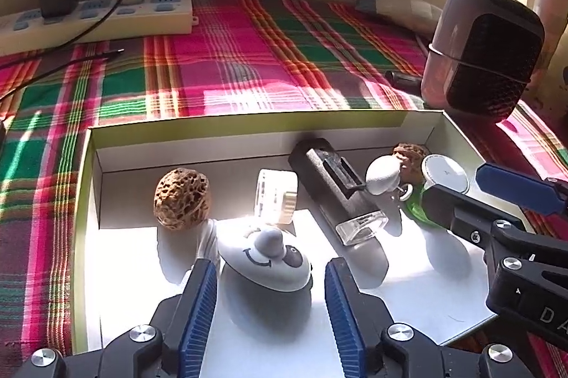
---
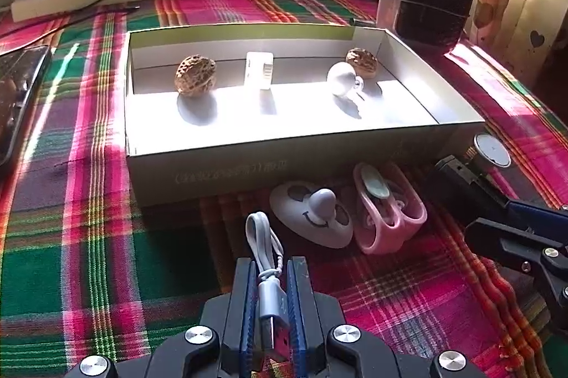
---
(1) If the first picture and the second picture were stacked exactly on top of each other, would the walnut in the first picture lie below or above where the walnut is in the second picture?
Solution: below
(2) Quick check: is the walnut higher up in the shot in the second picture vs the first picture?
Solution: yes
